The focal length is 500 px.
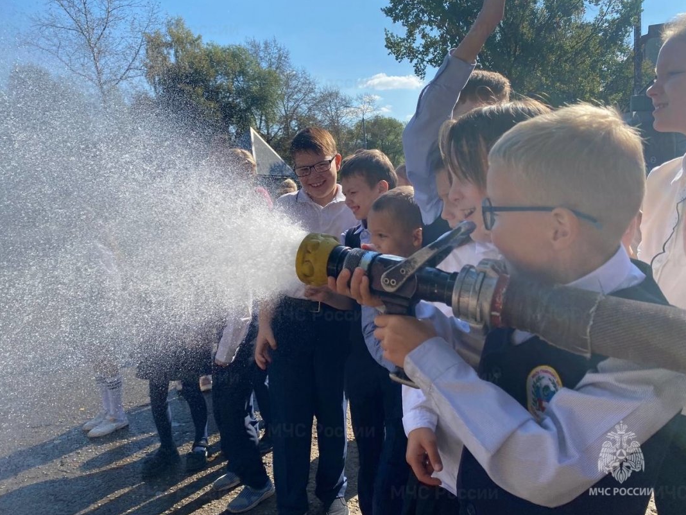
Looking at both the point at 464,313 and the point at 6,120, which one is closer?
the point at 464,313

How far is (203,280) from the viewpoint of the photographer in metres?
3.40

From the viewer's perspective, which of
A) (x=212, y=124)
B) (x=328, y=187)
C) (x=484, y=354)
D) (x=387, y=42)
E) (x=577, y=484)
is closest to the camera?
(x=577, y=484)

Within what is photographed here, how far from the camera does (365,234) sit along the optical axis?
310 cm

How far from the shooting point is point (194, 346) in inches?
158

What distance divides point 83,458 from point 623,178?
468 centimetres

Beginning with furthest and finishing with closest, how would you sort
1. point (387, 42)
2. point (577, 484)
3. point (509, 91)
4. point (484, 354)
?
1. point (387, 42)
2. point (509, 91)
3. point (484, 354)
4. point (577, 484)

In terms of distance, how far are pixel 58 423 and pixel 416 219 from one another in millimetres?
4409

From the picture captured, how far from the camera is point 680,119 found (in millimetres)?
2047

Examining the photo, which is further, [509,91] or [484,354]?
[509,91]

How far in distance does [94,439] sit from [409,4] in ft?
72.6

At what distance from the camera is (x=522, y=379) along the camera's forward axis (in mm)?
1373

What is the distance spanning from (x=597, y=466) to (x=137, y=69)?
38.6ft

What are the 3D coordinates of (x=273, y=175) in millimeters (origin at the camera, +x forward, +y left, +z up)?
(12936, 1777, 2098)

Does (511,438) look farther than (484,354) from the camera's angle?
No

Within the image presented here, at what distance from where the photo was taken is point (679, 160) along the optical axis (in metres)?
2.22

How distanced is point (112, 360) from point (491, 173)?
4.36m

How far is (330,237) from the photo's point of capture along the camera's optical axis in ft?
5.93

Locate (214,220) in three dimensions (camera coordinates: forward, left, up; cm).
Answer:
(320, 81, 23)

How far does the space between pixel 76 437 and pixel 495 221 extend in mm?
4812

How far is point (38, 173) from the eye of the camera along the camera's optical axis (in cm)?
414

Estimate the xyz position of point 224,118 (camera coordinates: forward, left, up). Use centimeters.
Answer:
(3176, 743, 875)

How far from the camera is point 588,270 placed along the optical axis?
1.29 m
